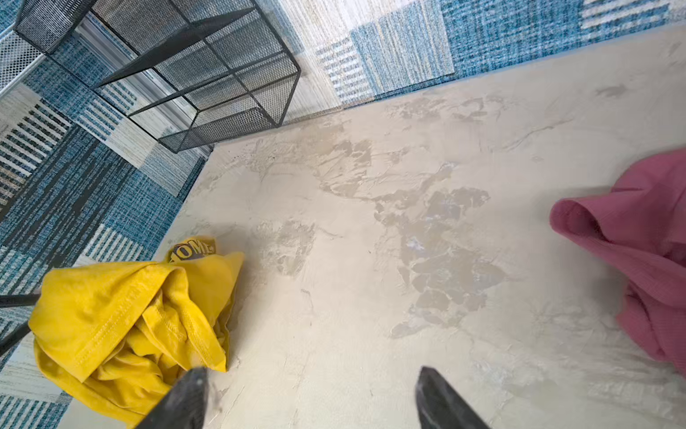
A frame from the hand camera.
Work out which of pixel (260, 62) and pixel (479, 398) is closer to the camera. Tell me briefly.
Pixel (479, 398), it seems.
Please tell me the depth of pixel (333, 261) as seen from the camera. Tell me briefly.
Looks like 38.3 centimeters.
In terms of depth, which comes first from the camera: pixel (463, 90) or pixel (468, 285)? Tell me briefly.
Pixel (468, 285) sits closer.
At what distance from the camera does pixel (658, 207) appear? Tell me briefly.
23.9 centimeters or so.
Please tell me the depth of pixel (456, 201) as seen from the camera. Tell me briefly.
34.7 centimeters, roughly.
